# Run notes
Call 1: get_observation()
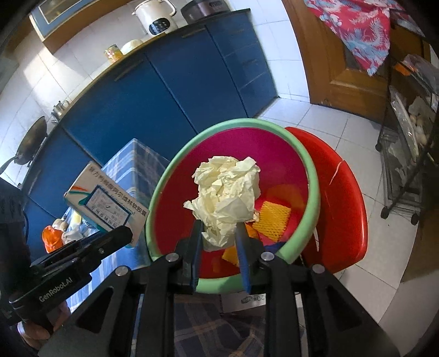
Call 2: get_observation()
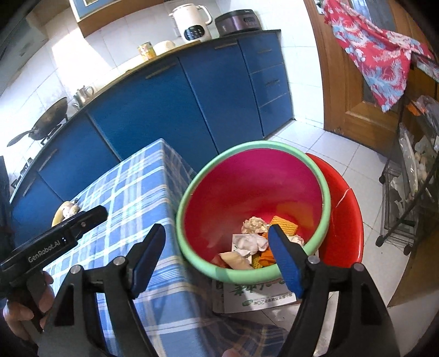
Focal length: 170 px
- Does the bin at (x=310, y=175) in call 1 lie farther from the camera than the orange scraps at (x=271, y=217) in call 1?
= no
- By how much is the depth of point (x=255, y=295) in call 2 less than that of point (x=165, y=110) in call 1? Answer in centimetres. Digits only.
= 38.2
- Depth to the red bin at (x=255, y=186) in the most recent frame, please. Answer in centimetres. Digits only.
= 38.1
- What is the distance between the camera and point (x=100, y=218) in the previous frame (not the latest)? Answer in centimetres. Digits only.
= 12.5
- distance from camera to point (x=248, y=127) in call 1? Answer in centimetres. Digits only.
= 25.0
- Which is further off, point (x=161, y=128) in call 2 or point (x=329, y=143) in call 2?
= point (x=329, y=143) in call 2
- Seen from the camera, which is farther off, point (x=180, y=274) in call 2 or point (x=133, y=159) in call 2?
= point (x=133, y=159) in call 2
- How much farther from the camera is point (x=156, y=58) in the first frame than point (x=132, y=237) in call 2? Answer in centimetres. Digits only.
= 32.7
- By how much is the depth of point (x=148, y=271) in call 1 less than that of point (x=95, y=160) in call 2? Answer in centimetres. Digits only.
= 54.1
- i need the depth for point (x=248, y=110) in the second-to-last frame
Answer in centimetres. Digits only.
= 106.1
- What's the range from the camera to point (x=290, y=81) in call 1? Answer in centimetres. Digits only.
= 98.8
